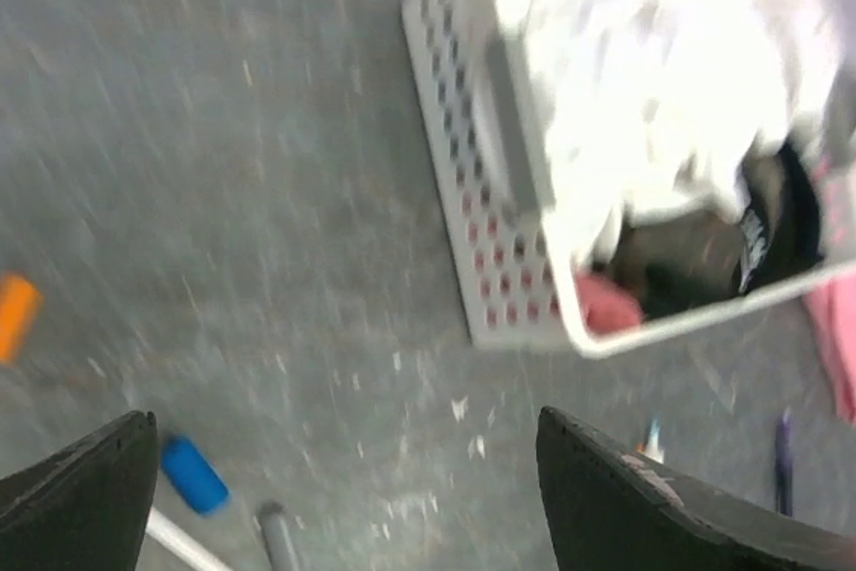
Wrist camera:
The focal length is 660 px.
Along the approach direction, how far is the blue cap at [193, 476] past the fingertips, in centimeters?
~4.6 centimeters.
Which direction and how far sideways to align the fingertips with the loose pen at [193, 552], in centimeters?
Left: 6.3 centimeters.
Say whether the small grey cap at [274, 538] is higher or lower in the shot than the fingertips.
Lower.
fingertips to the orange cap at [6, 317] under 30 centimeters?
Yes.
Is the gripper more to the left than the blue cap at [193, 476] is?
No.
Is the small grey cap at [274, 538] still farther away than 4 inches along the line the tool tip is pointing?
No.
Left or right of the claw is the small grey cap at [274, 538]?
Left.
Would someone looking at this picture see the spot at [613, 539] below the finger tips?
Yes.
